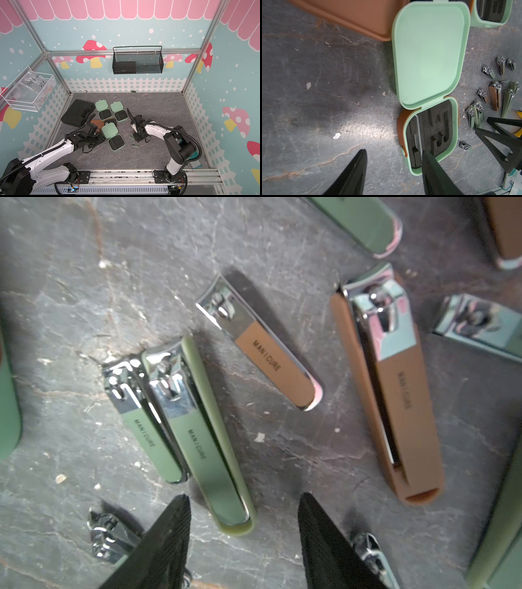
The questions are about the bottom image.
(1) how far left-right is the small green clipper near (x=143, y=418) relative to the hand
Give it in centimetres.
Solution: Left 4.3 centimetres
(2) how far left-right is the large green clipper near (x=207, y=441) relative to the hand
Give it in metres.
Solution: Left 0.016 metres
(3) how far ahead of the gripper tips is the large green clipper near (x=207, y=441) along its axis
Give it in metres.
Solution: Approx. 0.010 metres
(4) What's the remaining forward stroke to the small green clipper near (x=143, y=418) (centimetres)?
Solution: Approx. 1.3 centimetres
